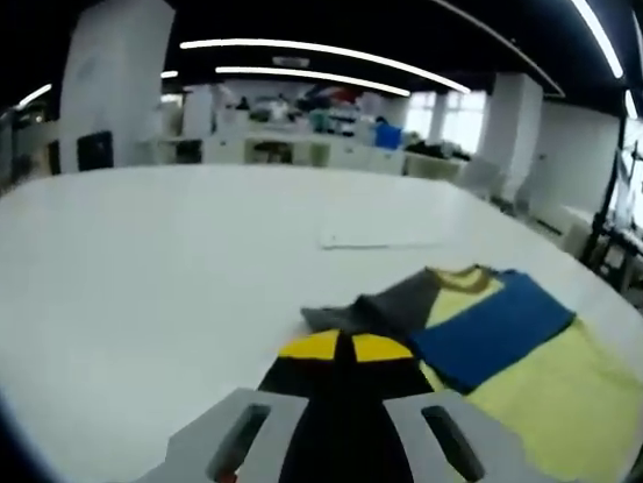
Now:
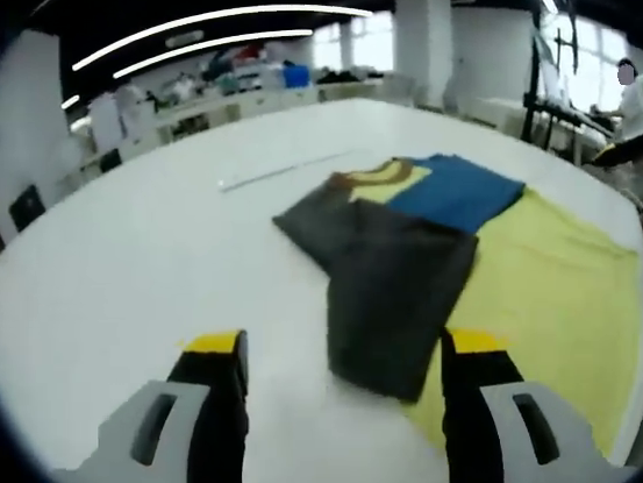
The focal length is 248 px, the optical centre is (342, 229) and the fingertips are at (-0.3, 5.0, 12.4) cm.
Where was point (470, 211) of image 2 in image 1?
[526, 333]
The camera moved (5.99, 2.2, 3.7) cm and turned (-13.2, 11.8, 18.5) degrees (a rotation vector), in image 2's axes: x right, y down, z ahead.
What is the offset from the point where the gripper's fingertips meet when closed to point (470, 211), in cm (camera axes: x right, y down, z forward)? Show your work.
Same point in image 1: (526, 333)
Lens distortion: too large to triangulate
Depth ≈ 26.2 cm
Right of the camera ≈ 14.9 cm
Down from the camera ≈ -2.2 cm
From the fingertips = (right, down, depth) - fingertips = (14.9, -2.2, 26.2) - (-0.3, 5.0, 12.4) = (15.2, -7.2, 13.8) cm
Would the fingertips close on that exact spot? no
